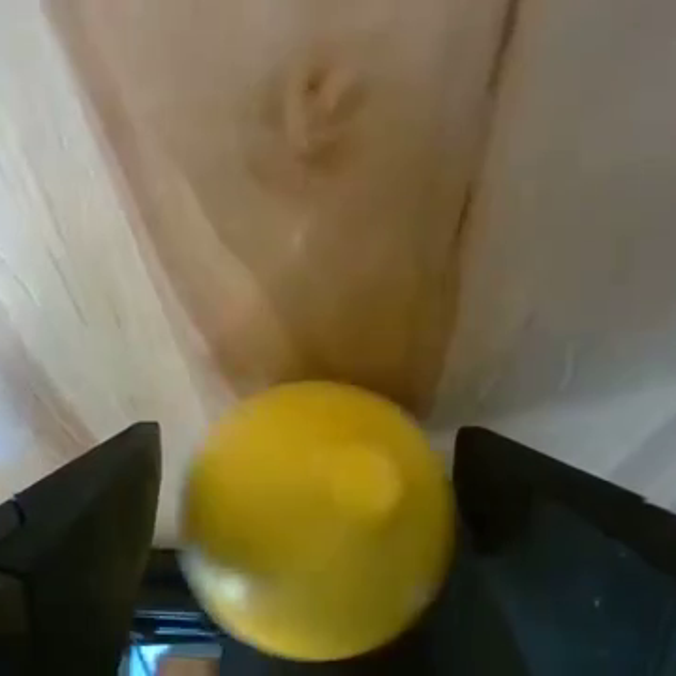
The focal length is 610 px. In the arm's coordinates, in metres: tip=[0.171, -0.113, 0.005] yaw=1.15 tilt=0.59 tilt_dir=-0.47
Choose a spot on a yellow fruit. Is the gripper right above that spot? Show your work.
Yellow fruit: pixel (318, 507)
Where the gripper would land: (310, 419)
Gap right in the image ≈ -0.001 m
Gap up in the image ≈ 0.025 m (as if seen from straight overhead; perspective puts the point's pixel below the landing spot)
Image right, in the arm's axes = (cos(yaw), sin(yaw)) = (cos(1.15), sin(1.15)) = (0.408, 0.913)
Image up, in the arm's axes = (-sin(yaw), cos(yaw)) = (-0.913, 0.408)
Move = gap right · image right + gap up · image up = -0.001 · (0.408, 0.913) + 0.025 · (-0.913, 0.408) = (-0.023, 0.009) m
New position = tip + move = (0.171, -0.113) + (-0.023, 0.009) = (0.148, -0.104) m
Distance to move = √((-0.023)² + 0.009²) = 0.025 m
Lined up (within 0.02 m)? 0.025 ≥ 0.02, so no
